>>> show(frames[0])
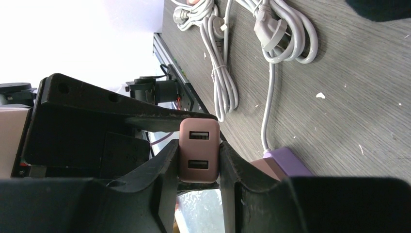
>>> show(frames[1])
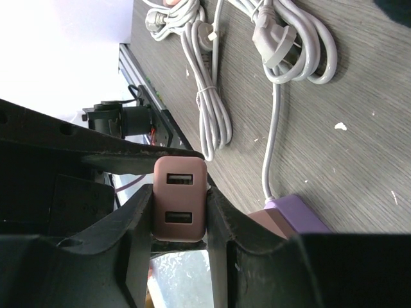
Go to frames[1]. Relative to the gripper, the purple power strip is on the right.
